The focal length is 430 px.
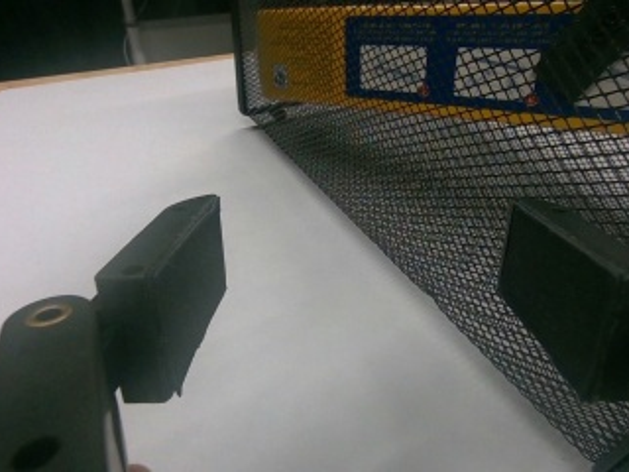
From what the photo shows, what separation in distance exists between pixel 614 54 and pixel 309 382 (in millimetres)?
178

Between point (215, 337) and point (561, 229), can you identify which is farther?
point (215, 337)

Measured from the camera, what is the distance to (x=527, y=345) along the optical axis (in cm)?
17.1

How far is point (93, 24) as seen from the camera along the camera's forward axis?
1.898 metres

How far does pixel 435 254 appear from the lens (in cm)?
21.8

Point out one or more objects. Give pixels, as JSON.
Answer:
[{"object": "mesh wall", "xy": [512, 148]}]

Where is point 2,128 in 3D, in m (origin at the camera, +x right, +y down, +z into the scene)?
(-0.232, -0.080, 0.325)

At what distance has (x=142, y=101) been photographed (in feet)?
1.229

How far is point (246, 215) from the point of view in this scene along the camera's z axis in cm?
25.0

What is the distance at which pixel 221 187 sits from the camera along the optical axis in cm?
27.1

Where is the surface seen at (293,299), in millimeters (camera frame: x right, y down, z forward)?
(-9, 30, 198)

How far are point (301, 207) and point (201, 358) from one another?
11.4 centimetres

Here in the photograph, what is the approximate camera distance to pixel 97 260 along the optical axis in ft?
0.705

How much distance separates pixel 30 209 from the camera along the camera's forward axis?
247mm

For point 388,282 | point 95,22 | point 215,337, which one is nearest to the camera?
point 215,337

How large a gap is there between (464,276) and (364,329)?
0.059 meters

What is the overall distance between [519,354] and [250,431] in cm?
11.0

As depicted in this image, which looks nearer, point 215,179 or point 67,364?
point 67,364
